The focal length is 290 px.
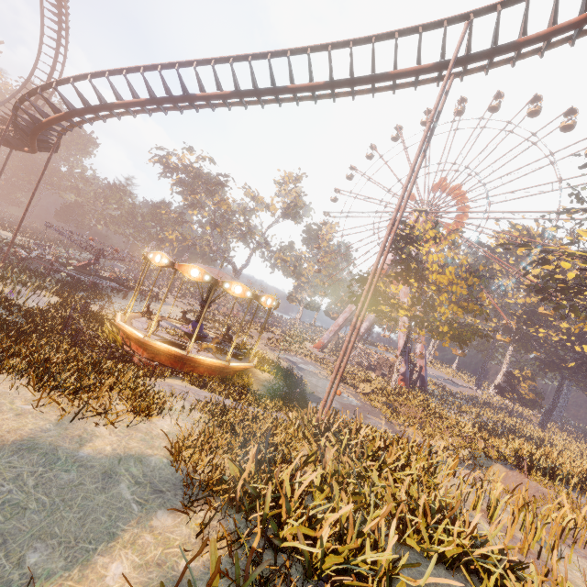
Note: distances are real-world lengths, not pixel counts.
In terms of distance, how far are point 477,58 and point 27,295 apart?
24.9 m

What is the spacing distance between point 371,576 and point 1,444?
6200 millimetres

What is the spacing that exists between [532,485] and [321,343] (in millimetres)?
34418

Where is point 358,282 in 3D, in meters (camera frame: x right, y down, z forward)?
(7.24, -1.28, 32.84)

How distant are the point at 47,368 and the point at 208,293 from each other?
9.77 metres

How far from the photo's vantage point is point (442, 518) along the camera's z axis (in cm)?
661

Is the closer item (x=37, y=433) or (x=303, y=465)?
(x=37, y=433)

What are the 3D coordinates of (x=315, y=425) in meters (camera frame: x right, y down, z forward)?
(0.69, 4.24, 9.46)

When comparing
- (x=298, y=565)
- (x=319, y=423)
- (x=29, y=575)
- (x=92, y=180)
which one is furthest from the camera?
(x=92, y=180)

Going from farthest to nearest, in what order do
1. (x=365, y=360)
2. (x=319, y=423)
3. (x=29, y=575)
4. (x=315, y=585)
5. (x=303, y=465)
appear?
1. (x=365, y=360)
2. (x=319, y=423)
3. (x=303, y=465)
4. (x=315, y=585)
5. (x=29, y=575)

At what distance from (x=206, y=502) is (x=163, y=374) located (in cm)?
879

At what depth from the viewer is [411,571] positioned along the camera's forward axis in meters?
5.32

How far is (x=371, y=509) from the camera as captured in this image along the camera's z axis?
5.27m

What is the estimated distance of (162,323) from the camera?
58.7 ft

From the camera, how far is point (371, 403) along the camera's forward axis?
1033 inches

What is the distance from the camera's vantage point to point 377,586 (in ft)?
15.5

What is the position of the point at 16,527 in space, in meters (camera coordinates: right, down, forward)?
(-3.33, 2.82, 3.53)

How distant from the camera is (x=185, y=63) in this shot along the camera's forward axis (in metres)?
13.8

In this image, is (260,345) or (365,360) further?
(365,360)

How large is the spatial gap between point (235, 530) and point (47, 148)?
84.5 feet

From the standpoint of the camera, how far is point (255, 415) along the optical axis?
31.6 ft

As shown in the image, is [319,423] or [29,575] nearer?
[29,575]

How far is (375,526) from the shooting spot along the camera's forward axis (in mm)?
5090
